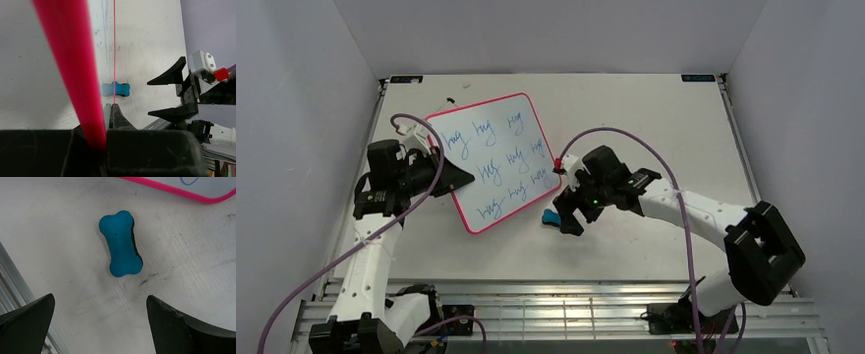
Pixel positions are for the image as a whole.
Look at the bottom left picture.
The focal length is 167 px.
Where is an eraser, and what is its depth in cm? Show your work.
Location: (121, 244)
Endpoints: (114, 214), (129, 274)
Apparent span = √((129 − 114)² + (274 − 214)²) = 62 px
Actual span ≈ 6.9 cm
Distance from the camera = focal length × actual span / apparent span = 167 × 6.9 / 62 = 18.6 cm
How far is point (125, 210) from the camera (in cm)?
19.9
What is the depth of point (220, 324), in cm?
19.8
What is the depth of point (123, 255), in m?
0.192
